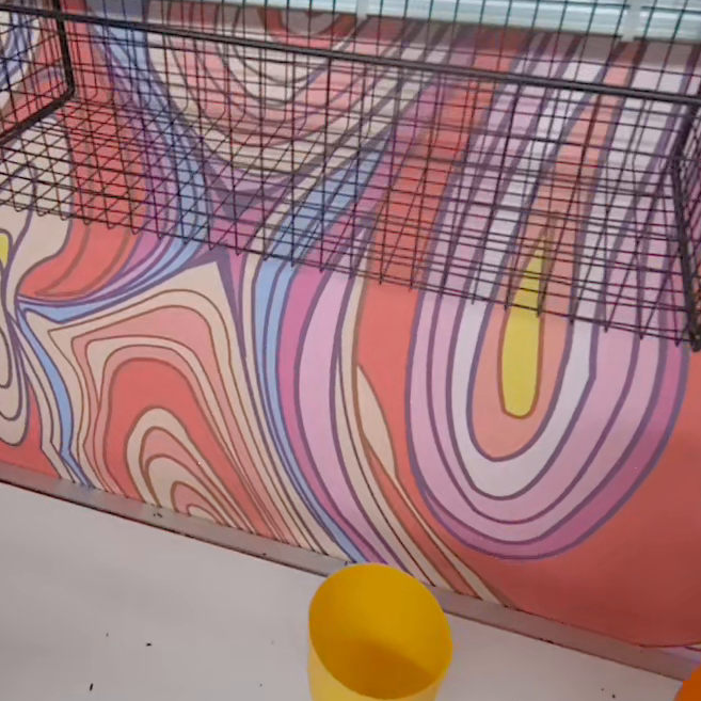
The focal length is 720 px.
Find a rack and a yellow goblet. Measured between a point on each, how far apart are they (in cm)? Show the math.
Rack: at (502, 125), depth ~ 43.5 cm
Yellow goblet: at (380, 641), depth ~ 44.8 cm
Difference in the image plane ~ 30.6 cm
Depth difference = 44.8 - 43.5 = 1.3 cm
Straight-line distance = sqrt(difference in the image plane**2 + depth difference**2) = sqrt(30.6**2 + 1.3**2) = 30.6 cm
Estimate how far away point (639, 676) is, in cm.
57.0
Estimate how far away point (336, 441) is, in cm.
61.3
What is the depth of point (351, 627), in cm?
44.7
